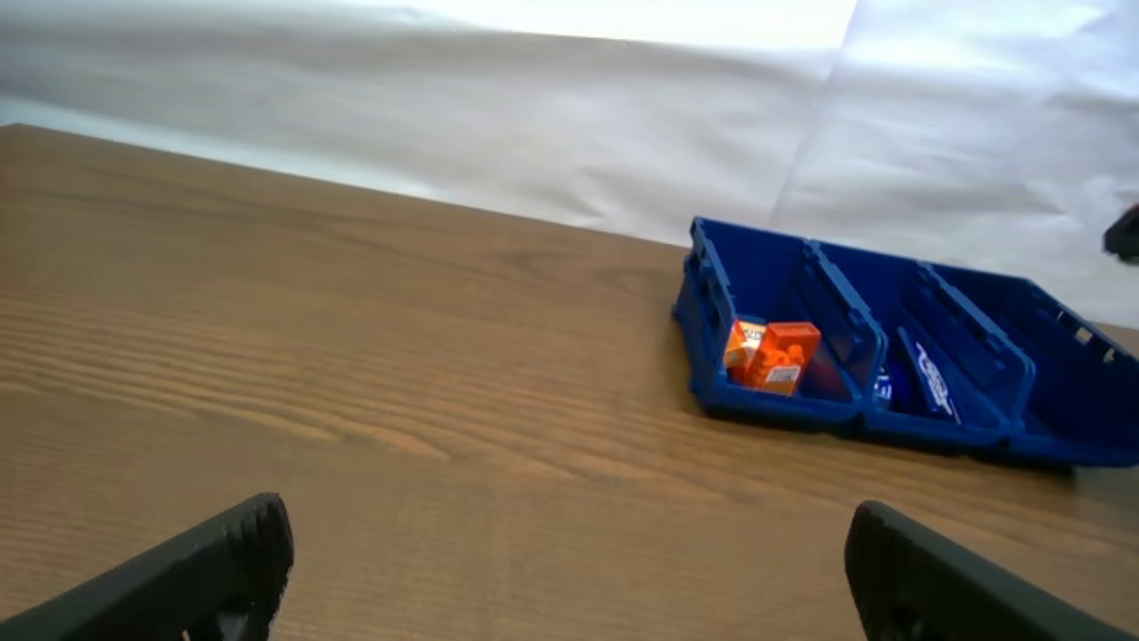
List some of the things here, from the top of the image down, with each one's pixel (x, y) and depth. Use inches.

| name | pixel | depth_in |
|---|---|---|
| blue plastic bin | [730, 271] | 19.4 |
| orange box | [744, 339] | 15.2 |
| orange box | [787, 349] | 14.9 |
| blue plastic bin | [988, 380] | 15.1 |
| blue snack package | [919, 387] | 16.2 |
| blue plastic bin | [1082, 406] | 16.2 |

